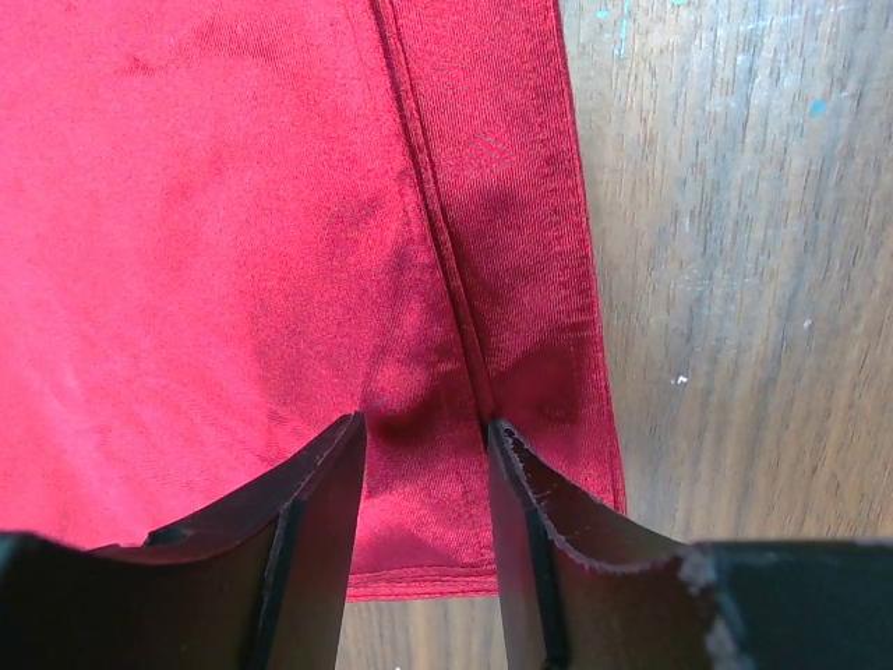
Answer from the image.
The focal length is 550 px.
the red cloth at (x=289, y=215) distance (gripper tips): 7 cm
